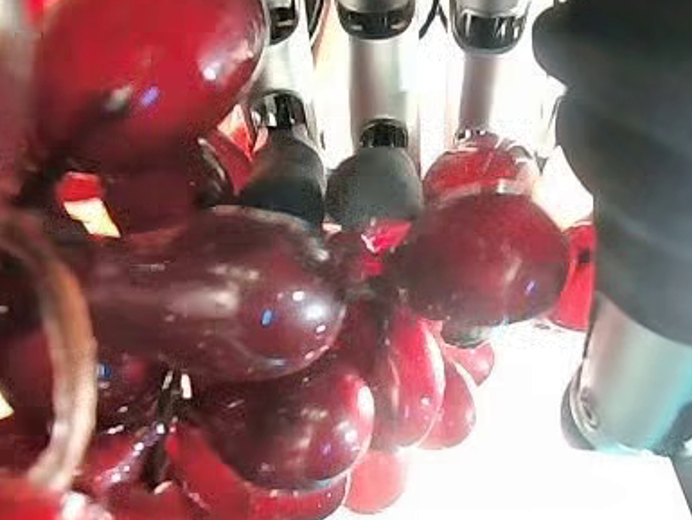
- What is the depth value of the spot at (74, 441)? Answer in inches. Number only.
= 3.0
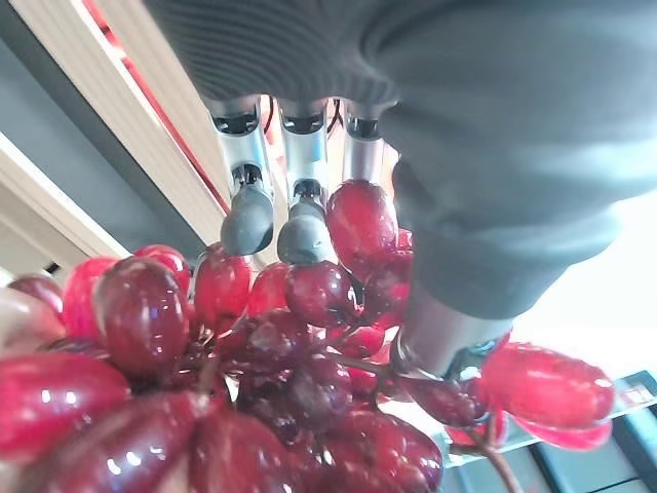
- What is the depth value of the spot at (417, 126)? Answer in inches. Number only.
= 2.0
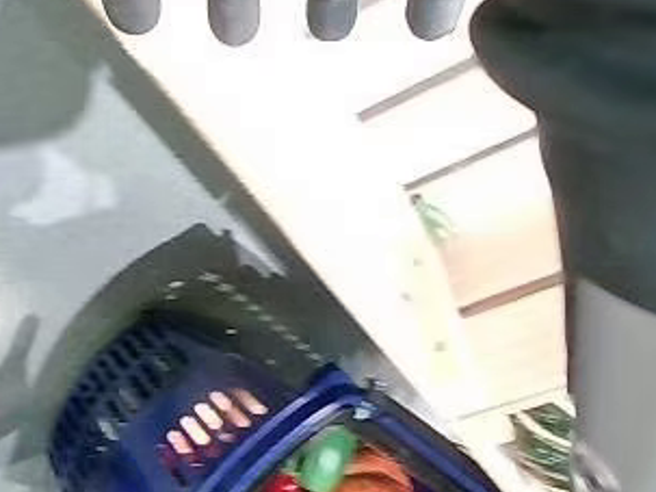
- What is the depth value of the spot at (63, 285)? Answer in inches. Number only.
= 29.3
